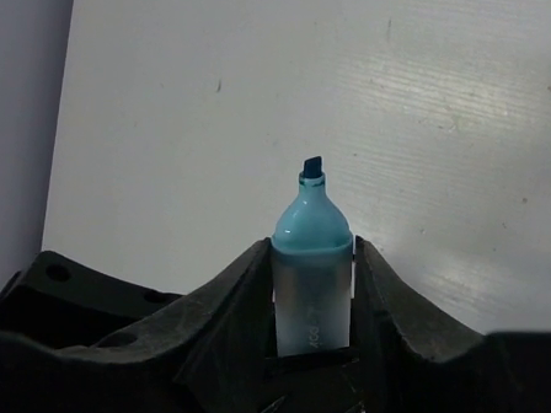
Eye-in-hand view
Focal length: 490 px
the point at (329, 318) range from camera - 15 cm
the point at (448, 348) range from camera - 7 cm
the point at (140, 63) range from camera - 50 cm
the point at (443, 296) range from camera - 35 cm
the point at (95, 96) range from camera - 54 cm
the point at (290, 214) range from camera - 14 cm
